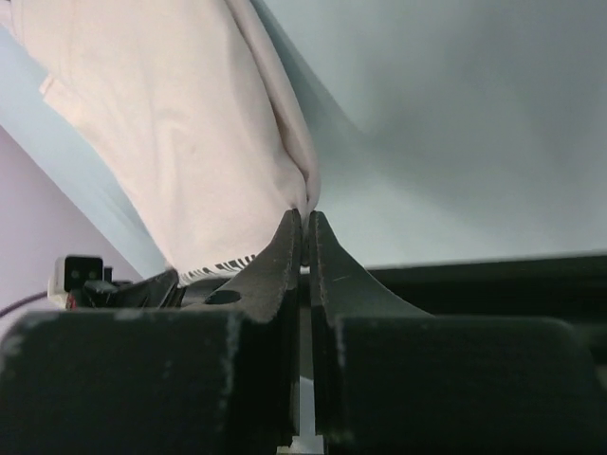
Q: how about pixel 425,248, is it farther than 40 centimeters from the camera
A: No.
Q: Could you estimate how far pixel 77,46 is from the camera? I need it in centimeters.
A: It's about 23.0 centimeters away.
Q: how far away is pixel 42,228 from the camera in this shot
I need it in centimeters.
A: Estimated at 71.4 centimeters.
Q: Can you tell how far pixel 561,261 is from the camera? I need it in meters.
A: It's 0.140 meters away.
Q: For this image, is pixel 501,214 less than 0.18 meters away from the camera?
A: Yes.
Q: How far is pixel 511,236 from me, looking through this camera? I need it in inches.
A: 5.6 inches, roughly.
